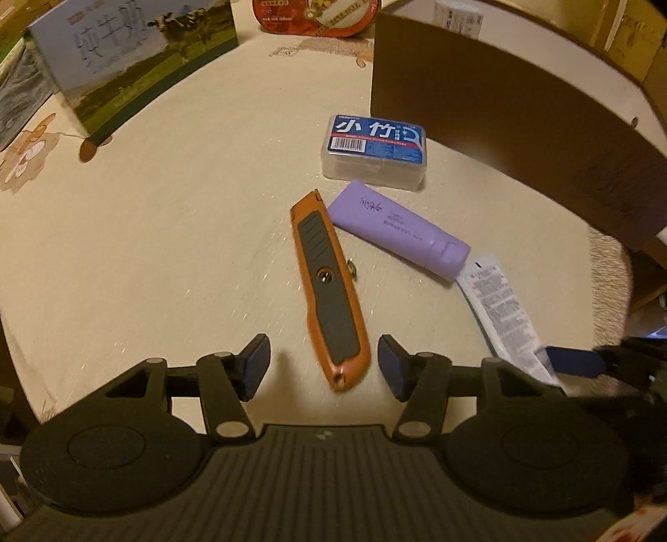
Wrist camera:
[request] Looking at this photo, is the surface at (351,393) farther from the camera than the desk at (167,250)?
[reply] No.
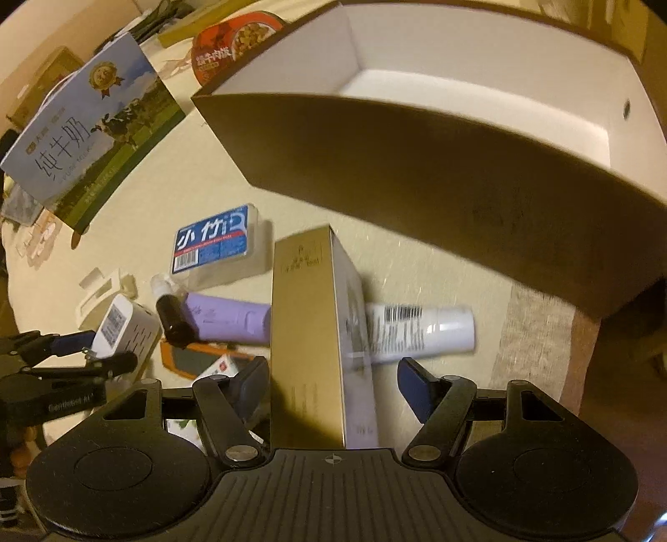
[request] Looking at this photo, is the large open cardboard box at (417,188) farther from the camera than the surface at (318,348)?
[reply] Yes.
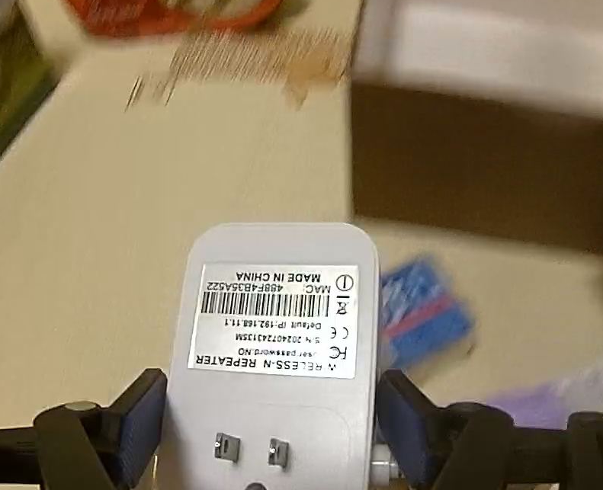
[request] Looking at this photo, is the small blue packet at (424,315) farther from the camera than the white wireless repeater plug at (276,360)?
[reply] Yes.
